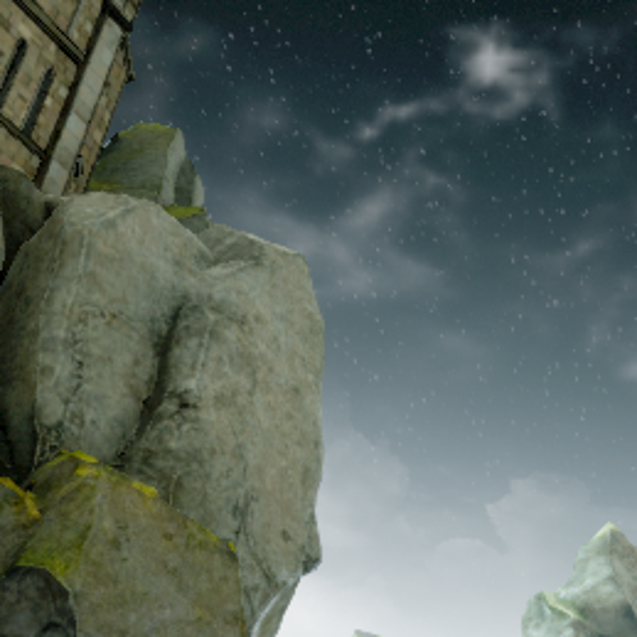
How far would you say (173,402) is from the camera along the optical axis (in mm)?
16000

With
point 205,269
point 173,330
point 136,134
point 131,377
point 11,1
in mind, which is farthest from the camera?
point 136,134

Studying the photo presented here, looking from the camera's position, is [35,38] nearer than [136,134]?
Yes

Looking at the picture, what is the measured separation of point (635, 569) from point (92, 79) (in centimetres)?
5568

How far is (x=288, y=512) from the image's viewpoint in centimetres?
1776

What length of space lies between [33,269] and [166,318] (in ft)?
9.84

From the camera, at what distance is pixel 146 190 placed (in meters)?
25.3

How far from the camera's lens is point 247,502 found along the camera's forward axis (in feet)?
54.2

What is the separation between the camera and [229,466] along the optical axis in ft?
53.6

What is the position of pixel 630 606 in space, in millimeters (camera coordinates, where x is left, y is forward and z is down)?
(-21657, 55514, 20494)

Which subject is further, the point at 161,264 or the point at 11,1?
the point at 11,1

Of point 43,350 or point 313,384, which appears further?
point 313,384

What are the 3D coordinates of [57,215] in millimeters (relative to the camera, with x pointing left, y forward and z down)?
(5515, 16317, -2082)

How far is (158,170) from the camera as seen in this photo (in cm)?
2634

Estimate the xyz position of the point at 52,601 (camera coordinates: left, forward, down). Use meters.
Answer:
(3.57, 9.85, 3.78)

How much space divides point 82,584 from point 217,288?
941cm

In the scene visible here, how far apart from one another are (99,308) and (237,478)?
459 cm

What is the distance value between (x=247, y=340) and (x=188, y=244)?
265cm

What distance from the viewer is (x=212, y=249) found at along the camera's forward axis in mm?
21283

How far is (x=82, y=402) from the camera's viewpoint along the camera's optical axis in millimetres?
14957

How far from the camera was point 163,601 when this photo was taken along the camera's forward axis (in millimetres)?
10812

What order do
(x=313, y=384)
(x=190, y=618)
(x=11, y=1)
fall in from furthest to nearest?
(x=11, y=1) > (x=313, y=384) > (x=190, y=618)

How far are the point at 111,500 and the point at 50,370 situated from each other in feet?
13.8
